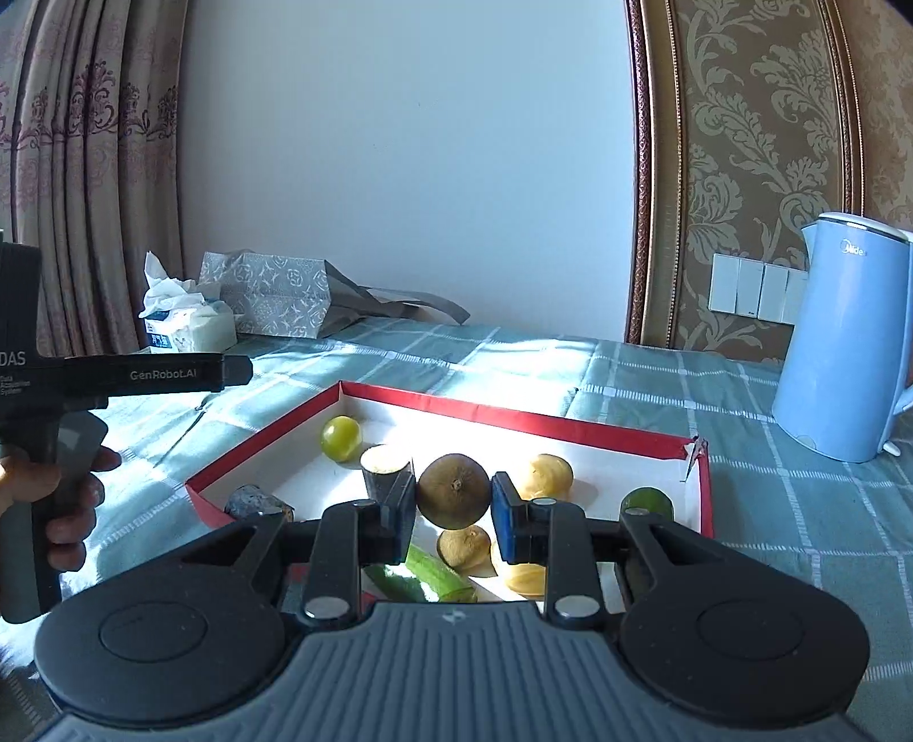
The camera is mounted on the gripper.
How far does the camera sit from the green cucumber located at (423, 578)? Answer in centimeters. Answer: 18.3
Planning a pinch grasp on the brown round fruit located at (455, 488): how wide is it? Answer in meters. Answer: 0.023
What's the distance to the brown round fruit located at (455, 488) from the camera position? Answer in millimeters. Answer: 125
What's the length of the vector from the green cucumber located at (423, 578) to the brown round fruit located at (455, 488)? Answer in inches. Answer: 3.3
